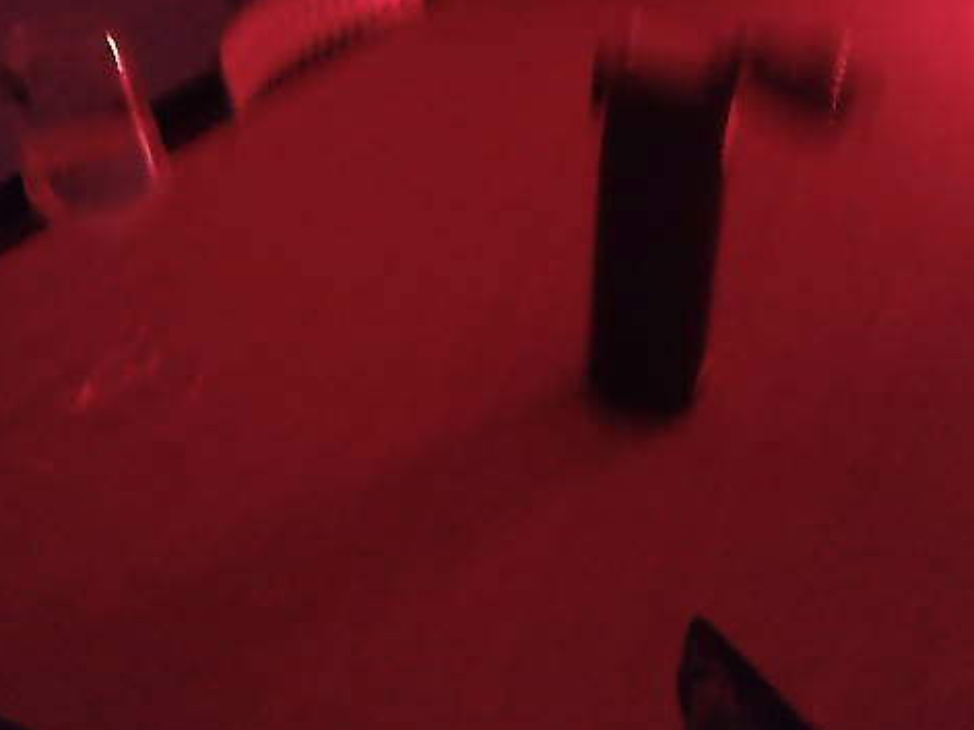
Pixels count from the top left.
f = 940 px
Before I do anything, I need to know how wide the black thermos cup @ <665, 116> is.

6.0 centimetres

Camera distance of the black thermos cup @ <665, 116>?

43.8 centimetres

